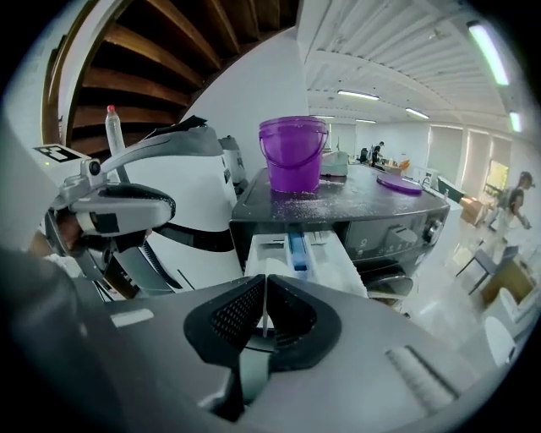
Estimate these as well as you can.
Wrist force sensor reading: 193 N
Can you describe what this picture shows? A fisheye view past a black gripper shows a dark appliance with an open white drawer and a purple container on top, in a bright white room with wooden stairs on the left and people in the background.
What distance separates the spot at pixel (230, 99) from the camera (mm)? 1095 mm
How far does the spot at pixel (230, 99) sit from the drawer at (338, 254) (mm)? 1673 mm
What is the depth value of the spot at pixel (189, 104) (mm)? 1062 mm
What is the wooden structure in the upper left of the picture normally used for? Climbing between floors
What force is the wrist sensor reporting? 193 N
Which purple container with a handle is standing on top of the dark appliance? Bucket
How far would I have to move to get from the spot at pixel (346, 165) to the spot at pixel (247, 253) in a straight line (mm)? 400 mm
